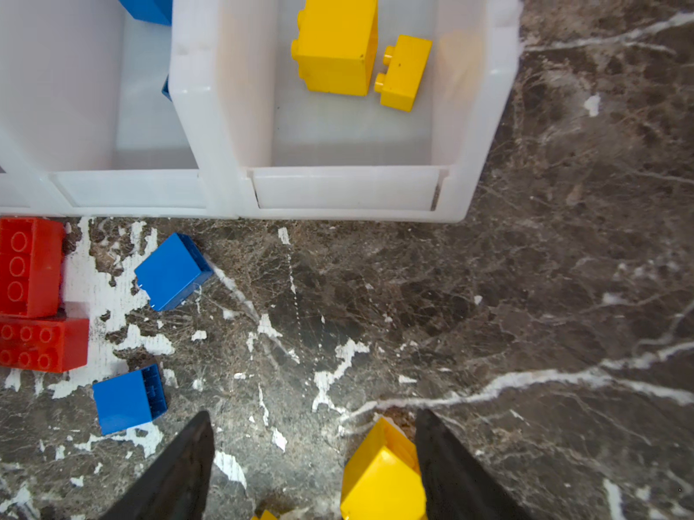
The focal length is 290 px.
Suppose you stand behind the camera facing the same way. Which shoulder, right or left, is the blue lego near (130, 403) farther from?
right

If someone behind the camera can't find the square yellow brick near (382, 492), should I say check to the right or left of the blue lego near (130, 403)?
right

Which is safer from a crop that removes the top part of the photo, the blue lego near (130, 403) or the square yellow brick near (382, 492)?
the square yellow brick

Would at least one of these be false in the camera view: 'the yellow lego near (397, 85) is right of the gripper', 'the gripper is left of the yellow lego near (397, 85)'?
no

